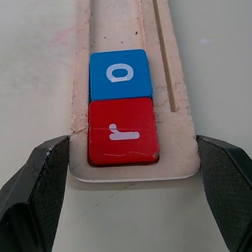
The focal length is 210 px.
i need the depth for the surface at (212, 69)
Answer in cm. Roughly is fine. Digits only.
12
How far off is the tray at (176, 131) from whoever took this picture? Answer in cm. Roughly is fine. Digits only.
10
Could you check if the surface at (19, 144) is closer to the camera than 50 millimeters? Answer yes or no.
No.
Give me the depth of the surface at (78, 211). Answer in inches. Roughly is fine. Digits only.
3
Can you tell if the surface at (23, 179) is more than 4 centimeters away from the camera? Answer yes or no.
Yes.
